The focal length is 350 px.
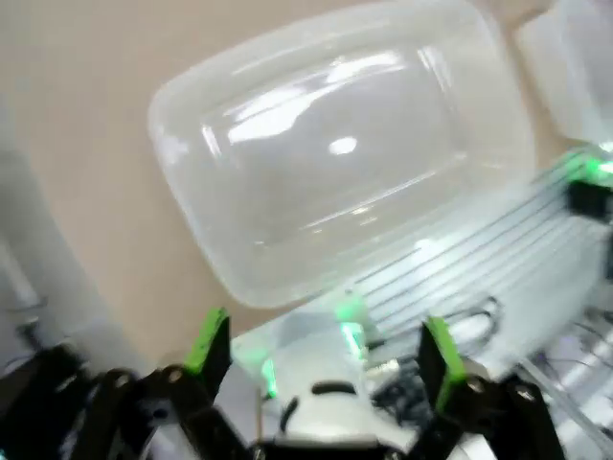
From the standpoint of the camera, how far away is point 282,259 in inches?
15.46

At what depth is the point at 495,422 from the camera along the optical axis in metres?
0.084

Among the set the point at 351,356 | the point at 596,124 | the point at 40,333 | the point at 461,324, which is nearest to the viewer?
the point at 596,124

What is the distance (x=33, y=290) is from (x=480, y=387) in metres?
1.564

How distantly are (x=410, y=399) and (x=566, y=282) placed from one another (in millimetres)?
435

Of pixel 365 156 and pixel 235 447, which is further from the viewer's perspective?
pixel 365 156

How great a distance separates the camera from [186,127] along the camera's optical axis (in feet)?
1.132

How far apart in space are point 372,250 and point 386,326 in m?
0.226

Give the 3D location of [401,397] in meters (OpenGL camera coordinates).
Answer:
(0.183, -0.311, -0.601)

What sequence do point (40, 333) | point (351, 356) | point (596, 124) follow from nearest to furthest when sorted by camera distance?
1. point (596, 124)
2. point (351, 356)
3. point (40, 333)

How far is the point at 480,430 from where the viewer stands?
88mm

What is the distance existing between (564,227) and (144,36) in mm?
789

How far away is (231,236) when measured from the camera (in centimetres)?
37.9

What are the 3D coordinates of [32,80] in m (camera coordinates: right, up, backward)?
(-0.337, 0.189, -0.299)

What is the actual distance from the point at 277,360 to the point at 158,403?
436 mm

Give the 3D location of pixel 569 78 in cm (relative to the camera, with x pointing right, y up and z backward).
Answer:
(32.8, 19.5, -31.1)

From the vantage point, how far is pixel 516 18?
0.352 m

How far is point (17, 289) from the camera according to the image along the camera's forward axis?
1088mm

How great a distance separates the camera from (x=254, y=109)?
349 mm

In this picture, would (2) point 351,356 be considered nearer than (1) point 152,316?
No

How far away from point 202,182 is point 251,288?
134 mm

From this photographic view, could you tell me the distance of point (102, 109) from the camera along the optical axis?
32.6 centimetres
